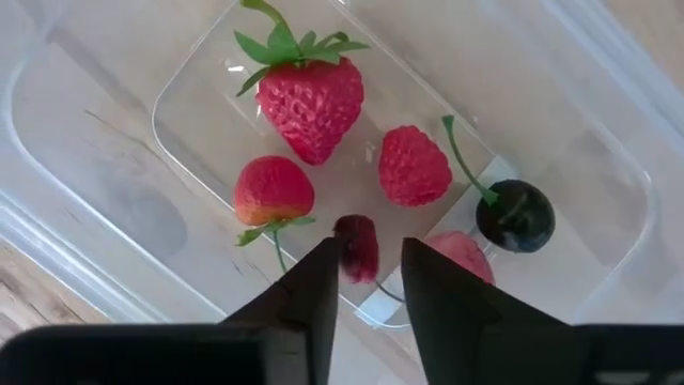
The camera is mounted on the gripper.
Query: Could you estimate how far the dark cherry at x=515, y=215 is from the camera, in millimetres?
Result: 118 mm.
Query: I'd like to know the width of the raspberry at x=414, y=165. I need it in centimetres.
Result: 2.3 cm.
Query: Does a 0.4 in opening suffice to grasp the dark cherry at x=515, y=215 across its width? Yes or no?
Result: No.
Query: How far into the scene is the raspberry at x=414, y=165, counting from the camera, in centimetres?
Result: 11.2 cm.
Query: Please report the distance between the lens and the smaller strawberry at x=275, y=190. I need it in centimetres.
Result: 11.0 cm.
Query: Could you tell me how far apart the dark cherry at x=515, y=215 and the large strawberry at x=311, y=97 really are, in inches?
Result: 3.1 in.
